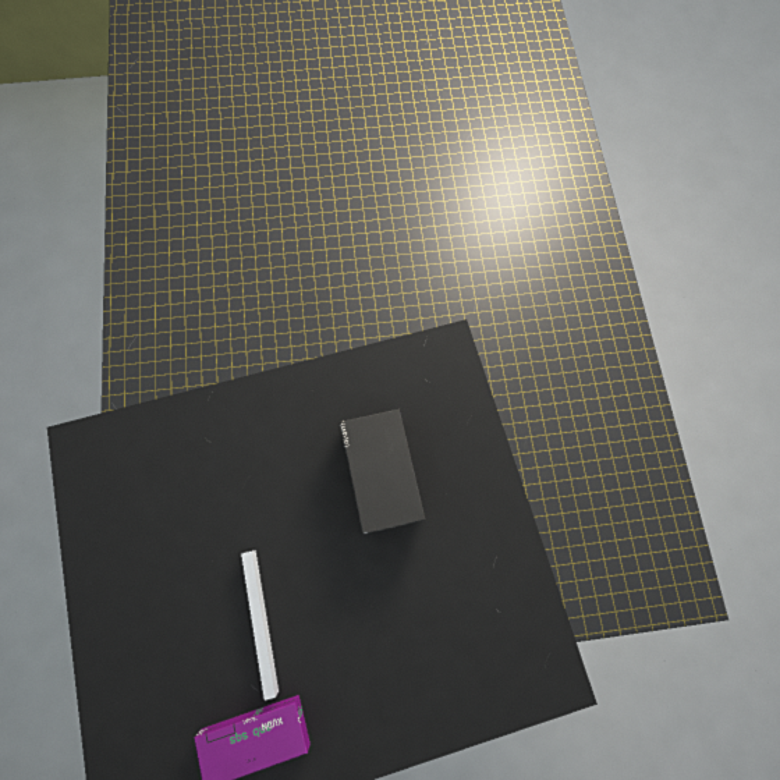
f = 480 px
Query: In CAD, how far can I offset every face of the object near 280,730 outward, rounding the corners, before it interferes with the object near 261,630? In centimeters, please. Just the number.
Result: 0.7
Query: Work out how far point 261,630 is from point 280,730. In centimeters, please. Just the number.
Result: 7.3
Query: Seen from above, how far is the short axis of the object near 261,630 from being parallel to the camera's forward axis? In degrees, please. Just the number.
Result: 77
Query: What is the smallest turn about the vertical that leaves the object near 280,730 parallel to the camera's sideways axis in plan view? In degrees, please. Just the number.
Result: 17
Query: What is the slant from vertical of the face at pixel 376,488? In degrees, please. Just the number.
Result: 90
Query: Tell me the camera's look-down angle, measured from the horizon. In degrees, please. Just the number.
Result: 76
